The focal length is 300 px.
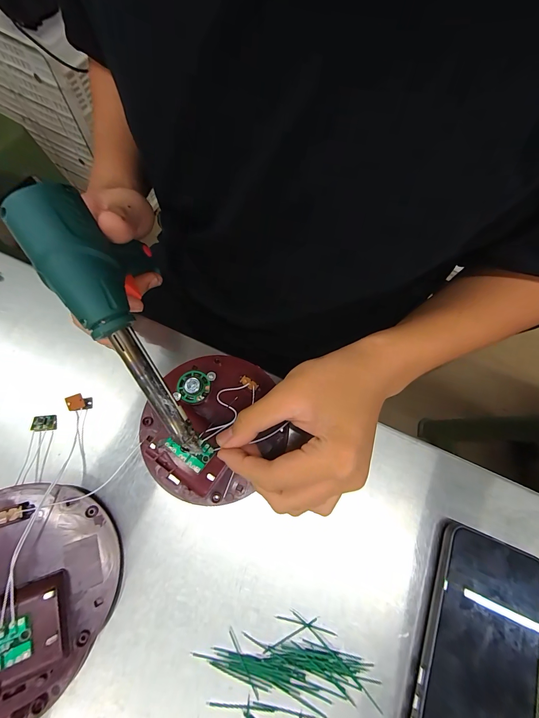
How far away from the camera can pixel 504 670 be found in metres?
0.21

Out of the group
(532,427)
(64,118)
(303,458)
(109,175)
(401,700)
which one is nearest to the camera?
(303,458)

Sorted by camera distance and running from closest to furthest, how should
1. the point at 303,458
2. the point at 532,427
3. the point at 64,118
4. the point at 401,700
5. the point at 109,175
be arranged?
the point at 303,458, the point at 401,700, the point at 109,175, the point at 64,118, the point at 532,427

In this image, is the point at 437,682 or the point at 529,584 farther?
the point at 529,584

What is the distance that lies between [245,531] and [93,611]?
0.364 feet

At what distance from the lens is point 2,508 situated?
206 millimetres

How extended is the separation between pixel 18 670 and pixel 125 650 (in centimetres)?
6.1

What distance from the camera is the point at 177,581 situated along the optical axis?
0.726 ft

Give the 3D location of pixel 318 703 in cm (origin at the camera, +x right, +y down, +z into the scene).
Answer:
(3.4, 23.5, 20.5)

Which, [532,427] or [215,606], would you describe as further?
[532,427]

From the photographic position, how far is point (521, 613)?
219 millimetres

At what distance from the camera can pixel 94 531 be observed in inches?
8.59

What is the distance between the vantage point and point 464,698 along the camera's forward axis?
19.9 cm

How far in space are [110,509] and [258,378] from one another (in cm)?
15.4

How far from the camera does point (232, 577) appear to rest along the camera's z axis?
0.23 metres

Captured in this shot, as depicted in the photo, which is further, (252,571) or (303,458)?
(252,571)

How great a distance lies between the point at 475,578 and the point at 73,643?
0.28 m

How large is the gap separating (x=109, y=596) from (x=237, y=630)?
0.09 metres

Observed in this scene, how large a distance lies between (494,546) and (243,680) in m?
0.21

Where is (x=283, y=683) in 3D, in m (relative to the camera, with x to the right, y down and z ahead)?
(0.010, 0.223, 0.205)

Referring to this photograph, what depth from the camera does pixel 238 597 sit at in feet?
0.72

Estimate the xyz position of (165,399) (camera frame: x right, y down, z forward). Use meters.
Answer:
(-0.067, 0.026, 0.193)

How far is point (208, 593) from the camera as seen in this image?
0.722ft
